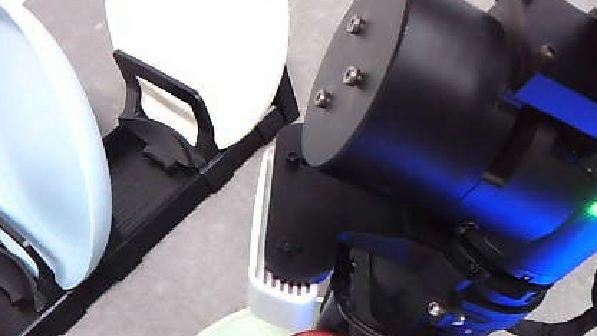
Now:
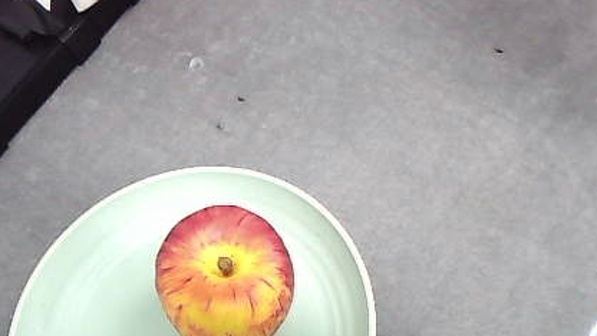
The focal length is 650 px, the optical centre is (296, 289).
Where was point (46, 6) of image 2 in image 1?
[192, 143]
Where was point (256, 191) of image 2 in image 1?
hidden
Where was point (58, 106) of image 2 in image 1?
[189, 228]
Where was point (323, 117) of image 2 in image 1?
hidden
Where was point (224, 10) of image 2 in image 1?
hidden
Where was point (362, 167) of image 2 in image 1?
hidden
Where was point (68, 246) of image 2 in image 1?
out of view
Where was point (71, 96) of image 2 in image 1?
[201, 220]
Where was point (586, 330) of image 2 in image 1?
out of view
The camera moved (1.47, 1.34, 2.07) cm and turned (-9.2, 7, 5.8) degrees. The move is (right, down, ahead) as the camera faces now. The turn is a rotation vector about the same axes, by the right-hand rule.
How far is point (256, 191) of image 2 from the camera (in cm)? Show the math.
Same point in image 1: hidden, so can't triangulate
Estimated depth ≈ 37.6 cm
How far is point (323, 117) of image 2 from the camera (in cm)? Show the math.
Same point in image 1: hidden, so can't triangulate
Estimated depth ≈ 41.5 cm
